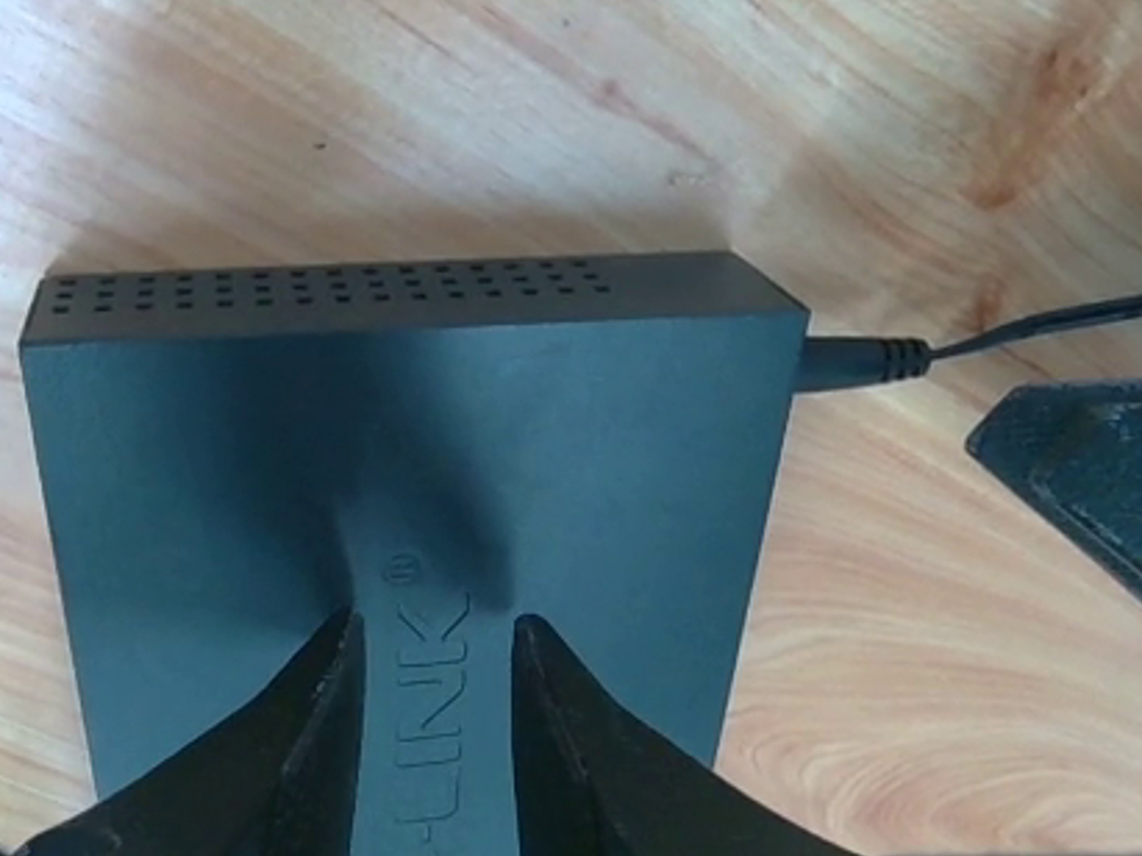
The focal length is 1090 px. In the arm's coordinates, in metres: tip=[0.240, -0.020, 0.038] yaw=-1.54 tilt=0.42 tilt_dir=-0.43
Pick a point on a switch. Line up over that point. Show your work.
Switch: pixel (401, 462)
Where the gripper would land: (428, 624)
Error right in the picture ≈ -0.004 m
Error up in the picture ≈ 0.026 m
Picture right, in the arm's axes = (cos(yaw), sin(yaw)) = (cos(-1.54), sin(-1.54)) = (0.031, -1.000)
Picture up, in the arm's axes = (-sin(yaw), cos(yaw)) = (1.000, 0.031)
Move = error right · picture right + error up · picture up = -0.004 · (0.031, -1.000) + 0.026 · (1.000, 0.031) = (0.026, 0.005) m
Goal = tip + move = (0.240, -0.020) + (0.026, 0.005) = (0.266, -0.015) m
Distance to move = √(0.026² + 0.005²) = 0.026 m
Already lined up (within 0.02 m)? 0.026 ≥ 0.02, so no
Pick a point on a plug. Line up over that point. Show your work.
Plug: pixel (857, 365)
Where the gripper would land: (428, 624)
Error right in the picture ≈ 0.066 m
Error up in the picture ≈ 0.030 m
Picture right, in the arm's axes = (cos(yaw), sin(yaw)) = (cos(-1.54), sin(-1.54)) = (0.031, -1.000)
Picture up, in the arm's axes = (-sin(yaw), cos(yaw)) = (1.000, 0.031)
Move = error right · picture right + error up · picture up = 0.066 · (0.031, -1.000) + 0.030 · (1.000, 0.031) = (0.032, -0.065) m
Goal = tip + move = (0.240, -0.020) + (0.032, -0.065) = (0.272, -0.085) m
Distance to move = √(0.032² + (-0.065)²) = 0.072 m
Already lined up (within 0.02 m)? 0.072 ≥ 0.02, so no
